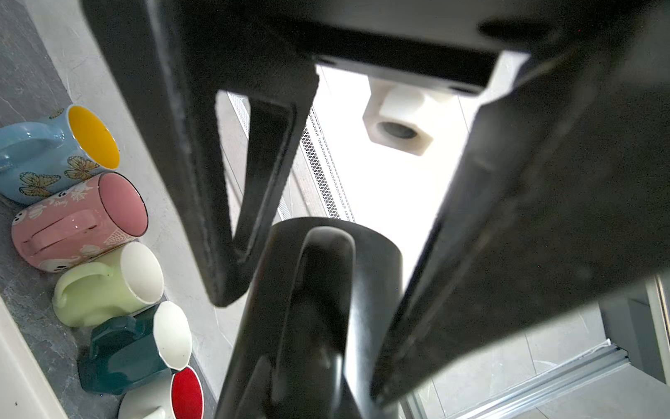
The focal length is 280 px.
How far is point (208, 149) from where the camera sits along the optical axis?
0.058 metres

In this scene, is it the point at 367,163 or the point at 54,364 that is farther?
the point at 367,163

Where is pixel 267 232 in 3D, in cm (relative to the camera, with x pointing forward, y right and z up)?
(9.4, -2.4, -0.8)

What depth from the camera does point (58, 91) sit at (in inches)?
17.50

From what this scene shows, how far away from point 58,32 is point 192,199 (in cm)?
73.1

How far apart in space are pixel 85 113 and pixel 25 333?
253 millimetres

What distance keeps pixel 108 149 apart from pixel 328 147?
380 millimetres

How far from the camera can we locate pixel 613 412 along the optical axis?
27.69 inches

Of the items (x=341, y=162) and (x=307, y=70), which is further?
(x=341, y=162)

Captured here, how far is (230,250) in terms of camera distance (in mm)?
76

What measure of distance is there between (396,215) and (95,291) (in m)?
0.559

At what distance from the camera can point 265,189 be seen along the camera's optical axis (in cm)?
9.0

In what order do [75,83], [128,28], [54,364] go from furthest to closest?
[75,83] → [54,364] → [128,28]

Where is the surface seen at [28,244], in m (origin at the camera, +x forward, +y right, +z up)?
(0.276, -0.348, -0.037)

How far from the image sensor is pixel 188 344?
373mm

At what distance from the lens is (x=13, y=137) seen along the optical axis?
0.238 m

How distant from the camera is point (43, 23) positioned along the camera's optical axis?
1.549ft
